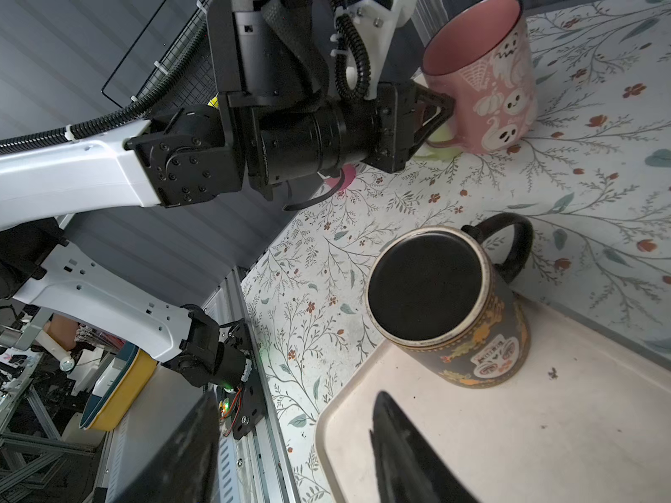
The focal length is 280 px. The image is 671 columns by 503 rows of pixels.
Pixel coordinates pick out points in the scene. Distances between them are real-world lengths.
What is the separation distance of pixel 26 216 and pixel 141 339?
7.85 inches

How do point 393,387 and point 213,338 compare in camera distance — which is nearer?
point 393,387

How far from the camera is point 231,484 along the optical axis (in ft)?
1.287

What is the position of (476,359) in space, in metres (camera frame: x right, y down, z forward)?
(0.105, 0.077, 0.236)

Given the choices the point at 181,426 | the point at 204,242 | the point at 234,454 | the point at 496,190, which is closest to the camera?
the point at 181,426

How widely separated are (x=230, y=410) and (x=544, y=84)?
2.106 ft

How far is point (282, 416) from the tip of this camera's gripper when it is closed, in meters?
0.360

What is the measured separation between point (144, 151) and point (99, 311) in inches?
9.11

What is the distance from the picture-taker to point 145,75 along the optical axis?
47.8 centimetres

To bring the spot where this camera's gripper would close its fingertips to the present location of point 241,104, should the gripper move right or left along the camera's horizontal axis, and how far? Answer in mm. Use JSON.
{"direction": "left", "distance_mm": 53}

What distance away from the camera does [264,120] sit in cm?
21.3

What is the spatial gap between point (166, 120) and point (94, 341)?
35.89 inches

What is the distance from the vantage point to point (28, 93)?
41.7 centimetres

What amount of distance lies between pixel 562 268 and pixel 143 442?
80.0cm

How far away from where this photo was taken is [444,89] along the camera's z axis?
295 mm

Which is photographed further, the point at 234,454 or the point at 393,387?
the point at 234,454

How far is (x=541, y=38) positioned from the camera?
464mm

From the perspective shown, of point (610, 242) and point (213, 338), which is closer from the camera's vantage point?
point (610, 242)

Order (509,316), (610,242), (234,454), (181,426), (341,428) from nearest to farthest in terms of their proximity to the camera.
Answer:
1. (181,426)
2. (509,316)
3. (610,242)
4. (341,428)
5. (234,454)

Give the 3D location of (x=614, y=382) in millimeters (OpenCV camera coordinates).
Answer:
(201, 89, 242)

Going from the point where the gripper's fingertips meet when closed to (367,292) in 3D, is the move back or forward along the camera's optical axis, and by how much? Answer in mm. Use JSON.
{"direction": "forward", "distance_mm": 177}

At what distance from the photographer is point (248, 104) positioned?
19.4 cm

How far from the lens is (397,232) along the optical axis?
0.446m

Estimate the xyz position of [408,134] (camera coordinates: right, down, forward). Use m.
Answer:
(0.058, -0.092, 0.245)

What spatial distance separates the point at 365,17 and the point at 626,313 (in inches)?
11.77

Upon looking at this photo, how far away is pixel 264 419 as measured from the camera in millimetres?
420

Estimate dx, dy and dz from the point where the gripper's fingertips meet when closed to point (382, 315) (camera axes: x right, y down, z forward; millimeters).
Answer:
(52, 3, 155)
